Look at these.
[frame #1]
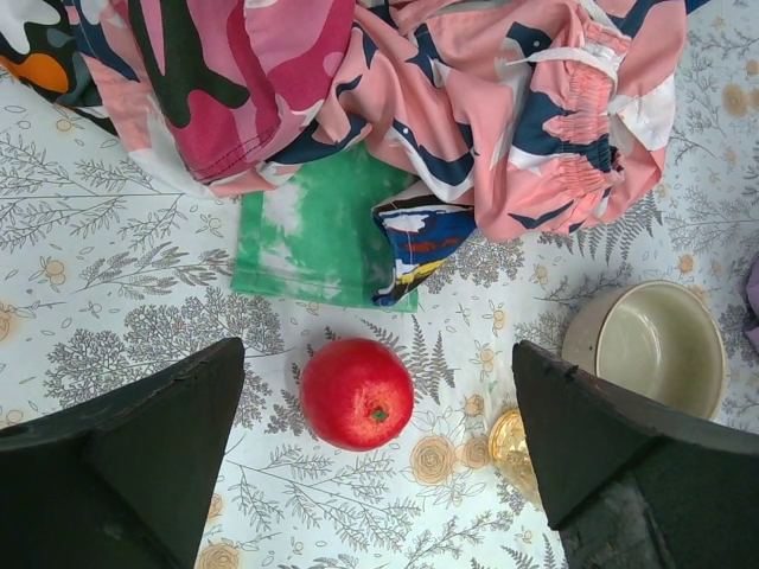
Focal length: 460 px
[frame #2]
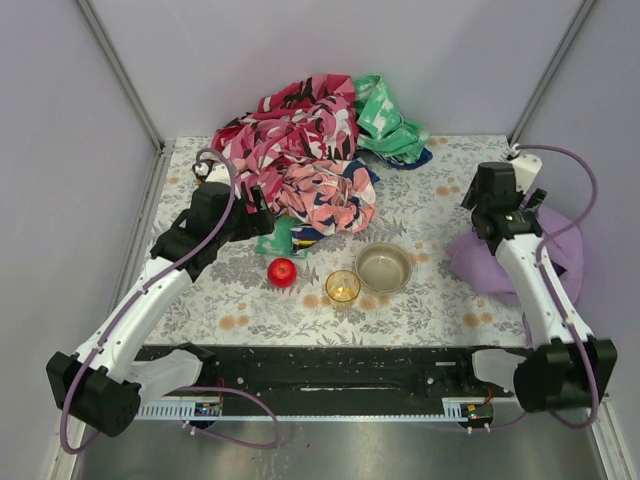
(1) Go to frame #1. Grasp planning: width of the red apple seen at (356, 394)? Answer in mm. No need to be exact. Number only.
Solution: 77
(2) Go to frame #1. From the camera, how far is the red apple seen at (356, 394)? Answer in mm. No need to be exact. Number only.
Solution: 300
